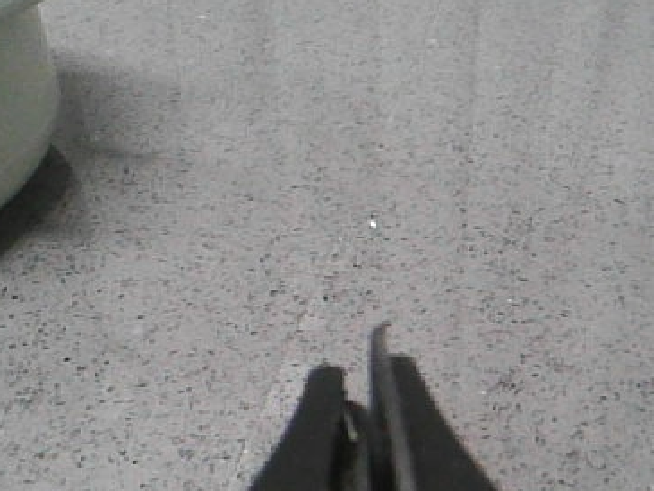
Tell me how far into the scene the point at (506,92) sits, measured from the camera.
50.4 cm.

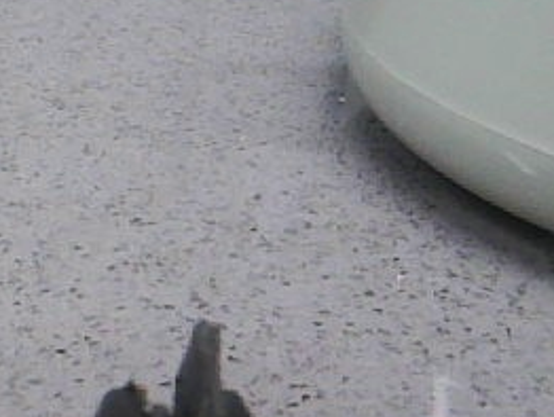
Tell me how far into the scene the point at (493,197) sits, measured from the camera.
30.0 cm.

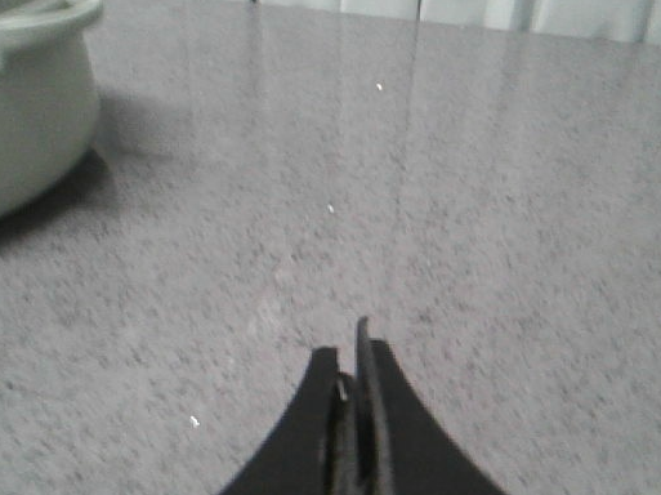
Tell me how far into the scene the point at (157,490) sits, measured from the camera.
24.4 cm.

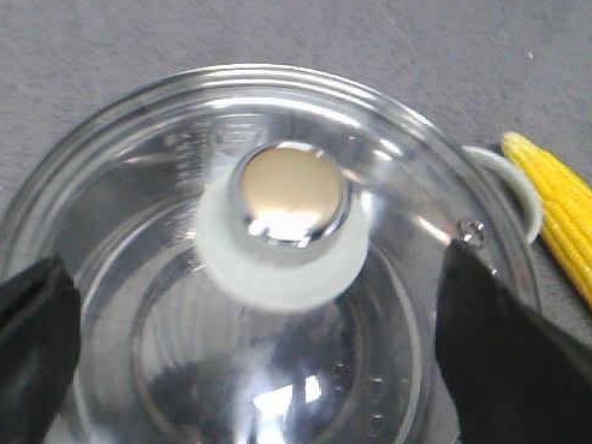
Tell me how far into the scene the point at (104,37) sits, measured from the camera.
51.1 cm.

